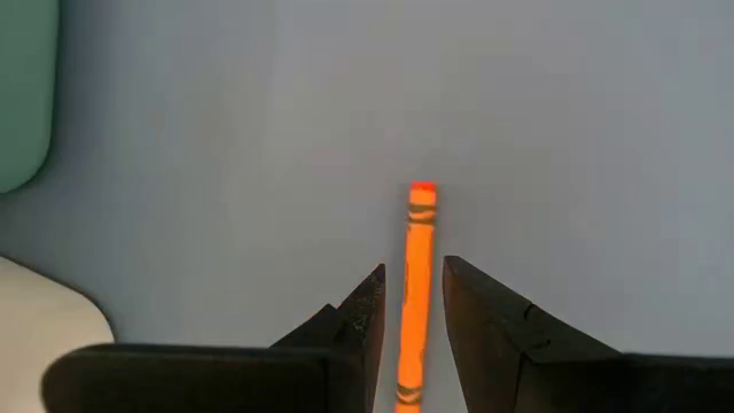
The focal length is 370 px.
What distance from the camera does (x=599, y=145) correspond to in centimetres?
12.5

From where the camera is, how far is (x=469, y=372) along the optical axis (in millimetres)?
83

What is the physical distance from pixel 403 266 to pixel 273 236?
0.159 ft

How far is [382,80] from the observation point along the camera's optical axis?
130 millimetres

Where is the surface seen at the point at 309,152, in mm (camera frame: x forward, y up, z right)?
(134, 21, -22)

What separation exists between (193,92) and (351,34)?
62 mm

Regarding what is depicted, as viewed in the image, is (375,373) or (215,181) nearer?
(375,373)

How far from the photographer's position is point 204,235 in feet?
0.454

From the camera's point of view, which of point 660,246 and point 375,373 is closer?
point 375,373

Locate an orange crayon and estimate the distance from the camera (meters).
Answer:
[419, 248], 0.123 meters

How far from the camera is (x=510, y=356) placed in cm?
6.3

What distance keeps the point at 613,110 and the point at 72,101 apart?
19.7 cm

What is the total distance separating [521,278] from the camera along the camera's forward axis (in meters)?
0.129

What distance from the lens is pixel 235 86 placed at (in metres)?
0.135

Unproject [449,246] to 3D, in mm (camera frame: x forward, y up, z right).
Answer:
(131, -13, 28)

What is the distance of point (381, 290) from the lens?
8.3cm

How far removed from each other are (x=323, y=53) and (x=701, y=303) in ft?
0.509

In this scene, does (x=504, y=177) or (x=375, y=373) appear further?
(x=504, y=177)
